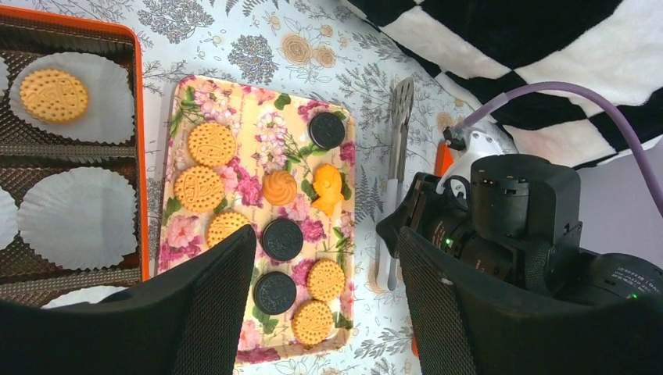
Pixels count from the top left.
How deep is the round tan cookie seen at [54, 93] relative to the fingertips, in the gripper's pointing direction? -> 169 mm.
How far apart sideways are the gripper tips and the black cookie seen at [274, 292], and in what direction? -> 61 mm to the left.
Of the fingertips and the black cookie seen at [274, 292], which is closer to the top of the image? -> The fingertips.
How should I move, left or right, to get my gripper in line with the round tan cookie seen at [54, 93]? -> Left.
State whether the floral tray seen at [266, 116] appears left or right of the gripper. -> Left.
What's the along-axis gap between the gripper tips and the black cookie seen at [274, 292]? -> 66 mm.
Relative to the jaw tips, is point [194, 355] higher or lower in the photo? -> Lower.
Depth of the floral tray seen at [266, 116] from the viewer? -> 393 mm.
